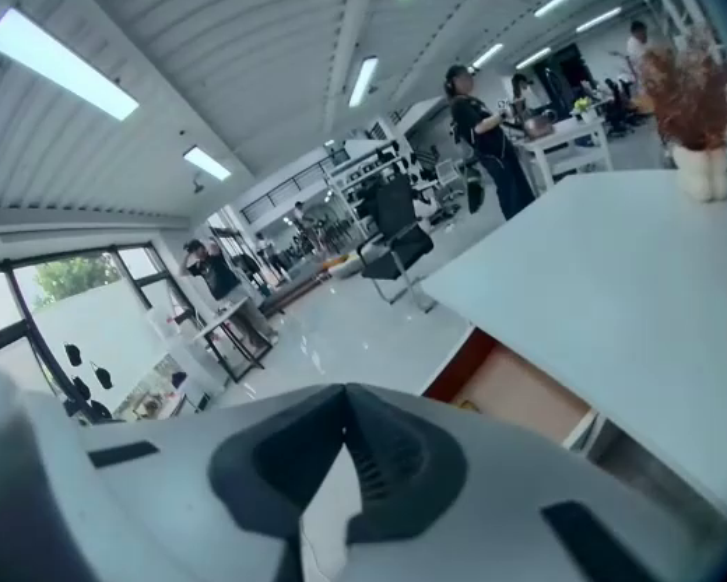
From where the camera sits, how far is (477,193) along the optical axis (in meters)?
1.741

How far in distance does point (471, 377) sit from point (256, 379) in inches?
91.96

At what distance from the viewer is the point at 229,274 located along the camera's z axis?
8.187 ft

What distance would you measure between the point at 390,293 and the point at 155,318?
9.258 ft

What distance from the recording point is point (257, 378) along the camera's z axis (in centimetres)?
214.3

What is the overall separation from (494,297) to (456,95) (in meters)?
2.015

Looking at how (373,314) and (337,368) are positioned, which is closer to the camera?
(337,368)

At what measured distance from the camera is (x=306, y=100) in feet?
8.384

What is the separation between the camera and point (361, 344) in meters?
1.763

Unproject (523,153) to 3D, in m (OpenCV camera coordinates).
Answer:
(1.521, -1.251, 1.493)

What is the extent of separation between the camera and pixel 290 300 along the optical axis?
4356 millimetres

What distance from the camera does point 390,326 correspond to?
5.809 ft

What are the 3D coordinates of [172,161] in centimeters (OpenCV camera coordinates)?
(-253.1, -170.5, 188.9)

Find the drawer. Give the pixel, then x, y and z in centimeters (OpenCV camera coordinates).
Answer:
[515,384], at (32.8, 20.3, 39.0)

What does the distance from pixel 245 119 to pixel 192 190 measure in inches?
64.52

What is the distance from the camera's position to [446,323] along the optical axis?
1.433 m

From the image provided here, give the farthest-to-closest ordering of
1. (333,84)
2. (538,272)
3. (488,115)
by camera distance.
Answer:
(333,84) > (488,115) > (538,272)

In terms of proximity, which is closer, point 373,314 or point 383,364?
point 383,364
